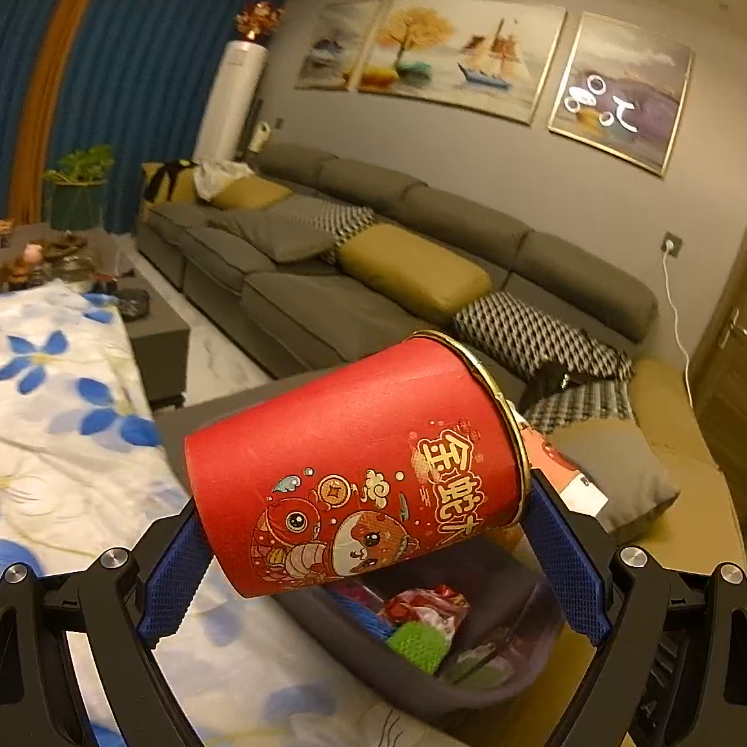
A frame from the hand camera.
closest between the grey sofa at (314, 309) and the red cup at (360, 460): The red cup
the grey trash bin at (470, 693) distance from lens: 11.0 cm
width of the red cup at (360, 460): 5.6 cm
